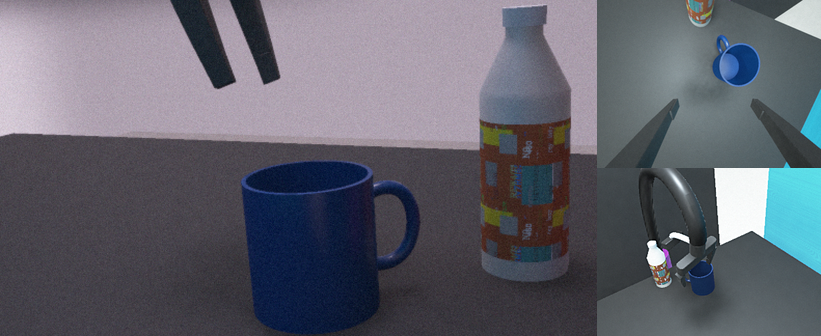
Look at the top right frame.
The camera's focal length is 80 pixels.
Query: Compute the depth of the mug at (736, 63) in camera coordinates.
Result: 26.2 centimetres
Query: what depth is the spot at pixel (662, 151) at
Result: 29.2 centimetres
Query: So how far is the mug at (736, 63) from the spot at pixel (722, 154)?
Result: 35.4 centimetres
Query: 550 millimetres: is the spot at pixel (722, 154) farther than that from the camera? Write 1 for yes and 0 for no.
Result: 0
